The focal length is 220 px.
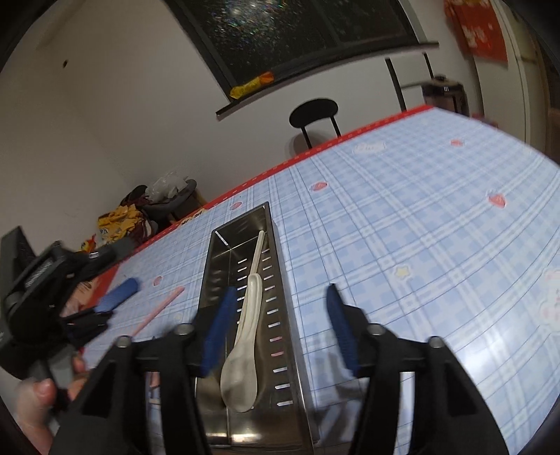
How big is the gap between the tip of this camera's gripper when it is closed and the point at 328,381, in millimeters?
86

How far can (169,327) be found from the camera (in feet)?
0.850

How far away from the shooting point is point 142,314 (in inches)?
12.40

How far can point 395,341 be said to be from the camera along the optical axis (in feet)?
0.226

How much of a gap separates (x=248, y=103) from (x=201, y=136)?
1.047 ft

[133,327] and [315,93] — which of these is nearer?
[133,327]

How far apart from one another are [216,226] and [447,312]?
0.395 m

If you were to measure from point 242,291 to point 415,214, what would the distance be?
8.77 inches

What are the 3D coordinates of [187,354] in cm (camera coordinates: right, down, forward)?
(-3.3, 4.3, 6.3)

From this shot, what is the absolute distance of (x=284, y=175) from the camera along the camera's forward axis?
1.424 ft

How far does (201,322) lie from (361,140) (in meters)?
0.442

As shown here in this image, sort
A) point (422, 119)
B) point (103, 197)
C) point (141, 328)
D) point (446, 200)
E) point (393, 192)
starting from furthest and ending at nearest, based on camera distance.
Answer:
point (103, 197) > point (422, 119) > point (141, 328) > point (393, 192) > point (446, 200)

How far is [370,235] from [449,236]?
89 millimetres

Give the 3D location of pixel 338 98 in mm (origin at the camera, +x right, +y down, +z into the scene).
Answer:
(335, -755, 1005)

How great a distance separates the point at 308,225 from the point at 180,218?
1.108 metres

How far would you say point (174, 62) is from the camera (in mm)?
790

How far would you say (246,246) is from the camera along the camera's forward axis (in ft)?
1.030

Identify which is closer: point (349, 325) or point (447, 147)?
point (349, 325)

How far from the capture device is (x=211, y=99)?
0.959 metres

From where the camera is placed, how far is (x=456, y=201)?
18.4 cm

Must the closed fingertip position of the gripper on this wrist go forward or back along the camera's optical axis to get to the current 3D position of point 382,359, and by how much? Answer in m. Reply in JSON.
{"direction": "back", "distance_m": 0.069}

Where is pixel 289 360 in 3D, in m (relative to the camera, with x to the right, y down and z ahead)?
(0.008, 0.084, 0.124)

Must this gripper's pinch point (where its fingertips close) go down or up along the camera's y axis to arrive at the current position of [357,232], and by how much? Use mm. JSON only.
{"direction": "up", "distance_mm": 37}

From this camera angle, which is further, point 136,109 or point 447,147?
point 136,109

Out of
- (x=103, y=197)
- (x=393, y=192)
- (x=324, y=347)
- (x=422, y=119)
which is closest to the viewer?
(x=324, y=347)

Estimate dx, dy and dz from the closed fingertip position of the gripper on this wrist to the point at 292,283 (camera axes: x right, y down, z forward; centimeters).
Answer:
(1.4, 1.7, 9.6)

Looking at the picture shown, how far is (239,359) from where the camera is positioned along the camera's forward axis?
165 mm
